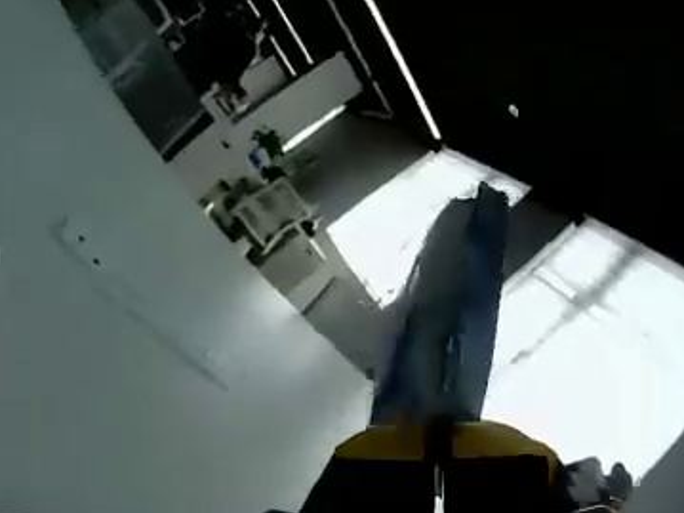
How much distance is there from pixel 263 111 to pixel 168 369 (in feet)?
18.554

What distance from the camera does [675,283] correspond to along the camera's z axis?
2.012m

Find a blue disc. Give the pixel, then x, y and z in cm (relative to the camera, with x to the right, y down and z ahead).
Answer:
(446, 309), at (3.0, 1.6, 11.3)

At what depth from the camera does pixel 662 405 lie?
1607 mm

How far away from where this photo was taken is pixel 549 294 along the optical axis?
2.631 metres

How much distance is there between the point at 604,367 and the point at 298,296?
113.58 inches

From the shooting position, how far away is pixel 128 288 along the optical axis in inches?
18.00

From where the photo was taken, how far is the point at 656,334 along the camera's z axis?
1.900 metres

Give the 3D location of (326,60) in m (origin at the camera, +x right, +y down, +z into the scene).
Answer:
(-0.347, -2.911, 5.564)

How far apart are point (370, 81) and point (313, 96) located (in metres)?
0.891

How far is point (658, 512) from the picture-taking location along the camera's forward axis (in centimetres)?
123.9

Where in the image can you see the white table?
(27, 357)

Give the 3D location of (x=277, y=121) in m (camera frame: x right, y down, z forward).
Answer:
(-1.023, -1.958, 5.696)

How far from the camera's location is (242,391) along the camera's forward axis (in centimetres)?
56.2

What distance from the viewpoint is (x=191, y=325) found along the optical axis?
562mm

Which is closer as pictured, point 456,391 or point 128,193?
point 456,391

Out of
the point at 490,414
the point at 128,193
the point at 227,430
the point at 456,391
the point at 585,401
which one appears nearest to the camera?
the point at 456,391

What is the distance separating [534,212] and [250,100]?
4312 mm

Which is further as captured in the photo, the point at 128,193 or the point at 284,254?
the point at 284,254
